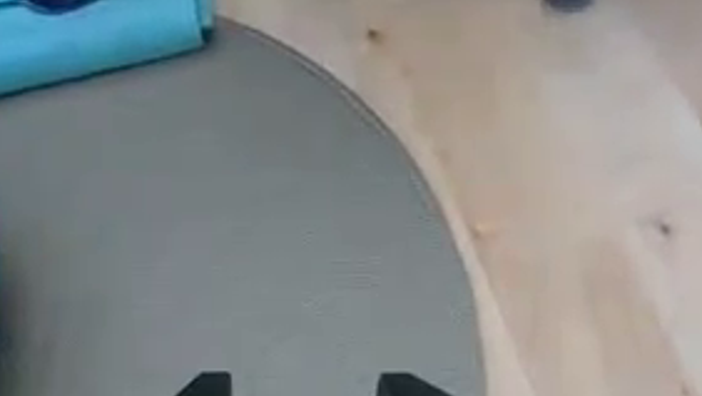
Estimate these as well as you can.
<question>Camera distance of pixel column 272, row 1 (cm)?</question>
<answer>The camera is separated from pixel column 272, row 1 by 35.3 cm.</answer>
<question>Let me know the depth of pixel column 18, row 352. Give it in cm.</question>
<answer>Measured from the camera, pixel column 18, row 352 is 25.0 cm away.</answer>
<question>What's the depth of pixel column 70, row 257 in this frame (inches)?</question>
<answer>In this image, the depth of pixel column 70, row 257 is roughly 10.7 in.</answer>
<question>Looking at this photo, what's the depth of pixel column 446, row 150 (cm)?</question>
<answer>The camera is separated from pixel column 446, row 150 by 29.6 cm.</answer>
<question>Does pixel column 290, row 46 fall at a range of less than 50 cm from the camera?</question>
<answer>Yes.</answer>
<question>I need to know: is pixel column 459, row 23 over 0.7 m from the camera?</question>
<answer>No.</answer>
